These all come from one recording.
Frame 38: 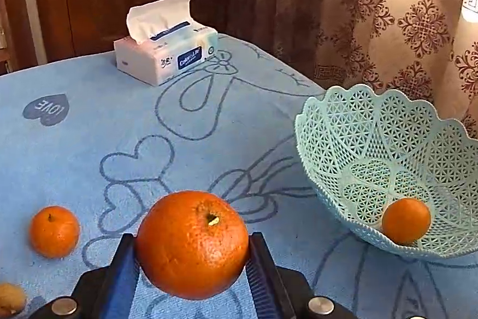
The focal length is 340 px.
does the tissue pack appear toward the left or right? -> left
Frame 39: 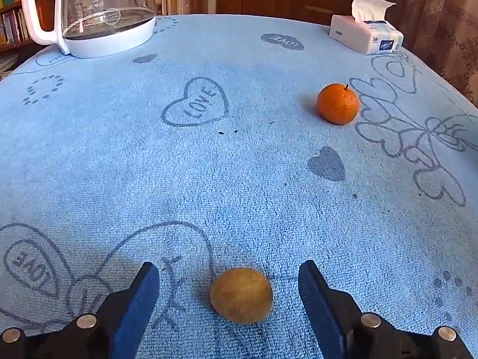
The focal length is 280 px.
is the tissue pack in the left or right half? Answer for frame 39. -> right
